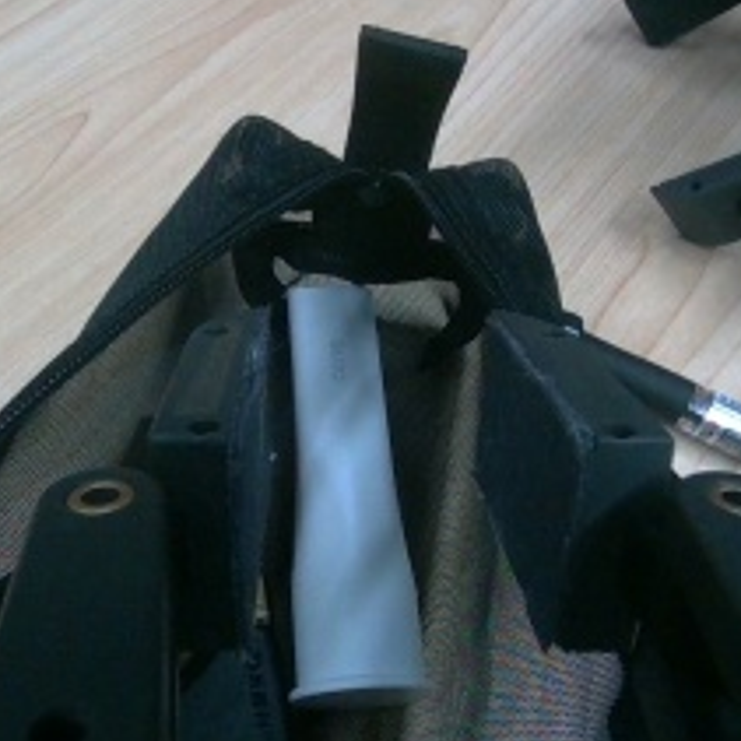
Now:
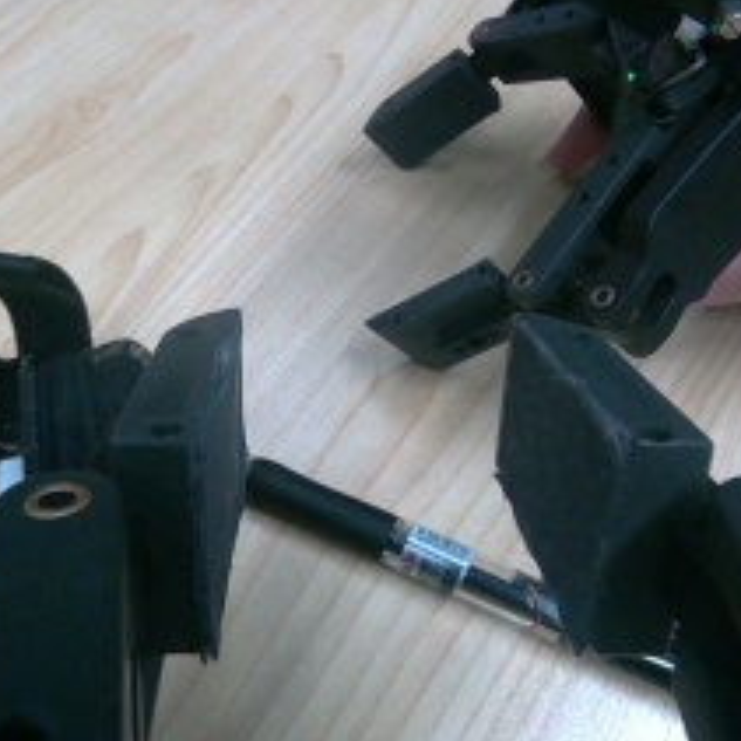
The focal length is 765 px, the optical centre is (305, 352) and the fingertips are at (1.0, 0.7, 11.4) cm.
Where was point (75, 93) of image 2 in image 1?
out of view
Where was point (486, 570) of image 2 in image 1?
out of view
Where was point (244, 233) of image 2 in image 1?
[491, 96]
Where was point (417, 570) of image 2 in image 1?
[716, 438]
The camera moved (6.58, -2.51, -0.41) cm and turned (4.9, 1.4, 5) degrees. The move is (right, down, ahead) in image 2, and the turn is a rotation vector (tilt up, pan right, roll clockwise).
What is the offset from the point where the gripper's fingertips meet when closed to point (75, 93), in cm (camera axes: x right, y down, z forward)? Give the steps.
Match in image 1: out of view, so can't triangulate
Depth by eye ≈ 29.3 cm
Right of the camera = (x − centre x) × depth / focal length = (75 − 305) × 29.3 / 765 = -8.8 cm
Down from the camera = (y − centre y) × depth / focal length = (93 − 352) × 29.3 / 765 = -9.9 cm
From the fingertips = (right, down, depth) − fingertips = (-8.8, -9.9, 29.3) − (1.0, 0.7, 11.4) = (-9.8, -10.6, 17.9) cm
Between the fingers? no
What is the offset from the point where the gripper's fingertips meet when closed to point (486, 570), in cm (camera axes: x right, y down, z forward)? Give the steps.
Match in image 1: out of view, so can't triangulate
Depth by eye ≈ 17.6 cm
Right of the camera = (x − centre x) × depth / focal length = (486 − 305) × 17.6 / 765 = 4.2 cm
Down from the camera = (y − centre y) × depth / focal length = (570 − 352) × 17.6 / 765 = 5.0 cm
From the fingertips = (right, down, depth) − fingertips = (4.2, 5.0, 17.6) − (1.0, 0.7, 11.4) = (3.2, 4.3, 6.2) cm
Between the fingers? no
